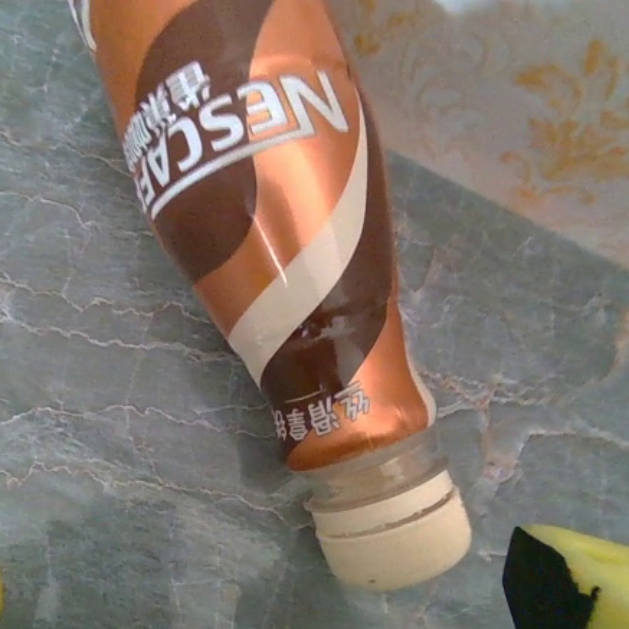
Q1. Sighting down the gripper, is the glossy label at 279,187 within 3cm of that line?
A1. No.

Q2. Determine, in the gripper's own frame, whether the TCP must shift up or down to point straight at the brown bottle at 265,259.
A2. Up.

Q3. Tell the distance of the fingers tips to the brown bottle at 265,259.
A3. About 5.4cm.

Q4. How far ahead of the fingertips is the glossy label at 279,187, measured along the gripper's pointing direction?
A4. About 4.1cm.

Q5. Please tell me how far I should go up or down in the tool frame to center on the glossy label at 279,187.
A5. Up 5.2cm.

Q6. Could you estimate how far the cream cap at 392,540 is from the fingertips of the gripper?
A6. About 3.5cm.

